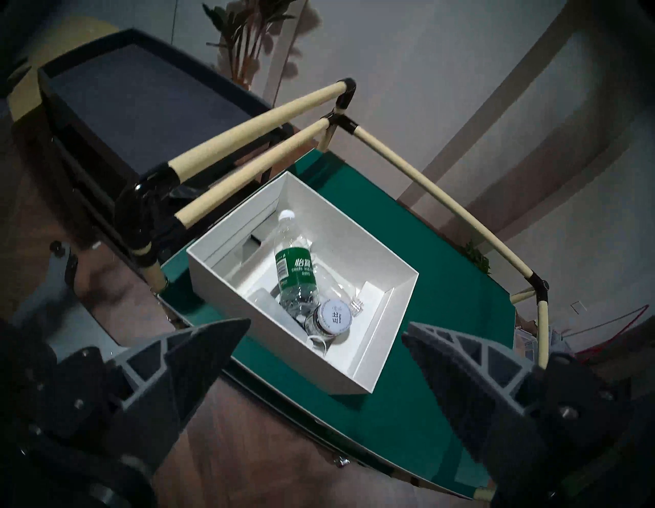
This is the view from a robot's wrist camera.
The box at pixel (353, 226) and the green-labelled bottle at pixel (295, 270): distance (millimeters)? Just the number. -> 125
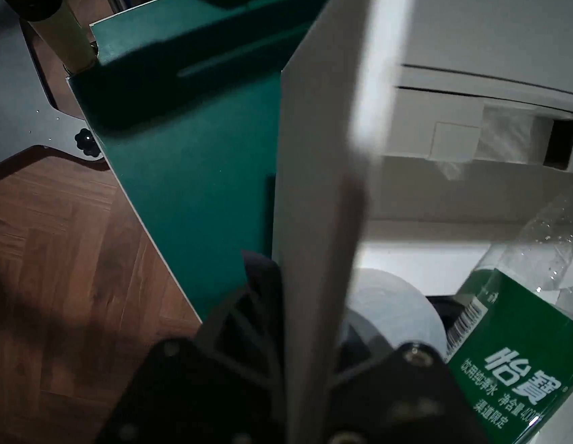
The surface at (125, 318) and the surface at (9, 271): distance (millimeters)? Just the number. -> 370
